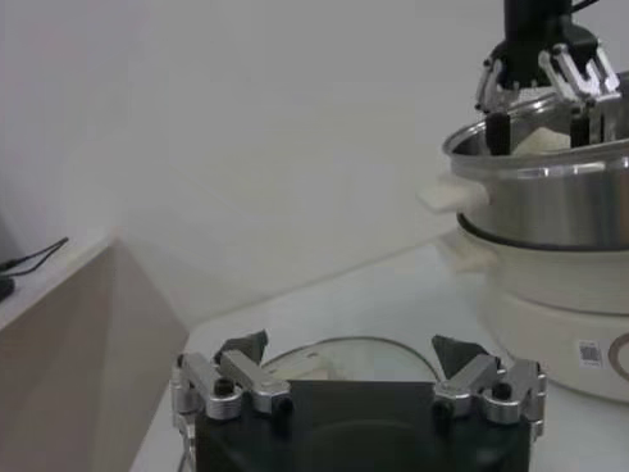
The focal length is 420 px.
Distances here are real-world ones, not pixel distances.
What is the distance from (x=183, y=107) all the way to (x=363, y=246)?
14.43 inches

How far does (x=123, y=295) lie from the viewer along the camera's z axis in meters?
0.743

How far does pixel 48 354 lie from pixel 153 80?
51.8 cm

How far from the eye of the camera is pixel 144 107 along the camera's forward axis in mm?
650

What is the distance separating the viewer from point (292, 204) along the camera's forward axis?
70.6 cm

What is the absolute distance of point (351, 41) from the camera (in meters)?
0.627

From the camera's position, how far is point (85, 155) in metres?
0.669

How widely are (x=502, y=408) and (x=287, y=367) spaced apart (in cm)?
41.6

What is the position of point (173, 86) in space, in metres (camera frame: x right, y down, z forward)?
(-0.211, -0.224, 0.642)

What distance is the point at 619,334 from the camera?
0.293 meters

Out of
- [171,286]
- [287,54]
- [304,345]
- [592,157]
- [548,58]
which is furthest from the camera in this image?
[171,286]

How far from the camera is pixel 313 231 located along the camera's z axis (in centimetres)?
72.2

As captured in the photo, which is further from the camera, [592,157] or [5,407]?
[5,407]

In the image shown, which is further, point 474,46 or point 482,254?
point 474,46

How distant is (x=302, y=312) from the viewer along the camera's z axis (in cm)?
65.9

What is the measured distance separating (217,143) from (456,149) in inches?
15.60

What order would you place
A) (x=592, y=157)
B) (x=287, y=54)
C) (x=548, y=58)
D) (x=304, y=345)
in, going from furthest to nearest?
(x=287, y=54) > (x=304, y=345) > (x=548, y=58) > (x=592, y=157)

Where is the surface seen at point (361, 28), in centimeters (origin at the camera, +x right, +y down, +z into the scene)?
(7.1, -30.7, 62.1)

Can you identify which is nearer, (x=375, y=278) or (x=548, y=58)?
(x=548, y=58)

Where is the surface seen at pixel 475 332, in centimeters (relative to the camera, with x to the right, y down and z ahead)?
(18.4, 11.0, 47.1)

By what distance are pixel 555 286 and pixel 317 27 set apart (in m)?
0.496

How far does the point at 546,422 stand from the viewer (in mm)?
336

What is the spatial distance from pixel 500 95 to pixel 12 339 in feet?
2.791
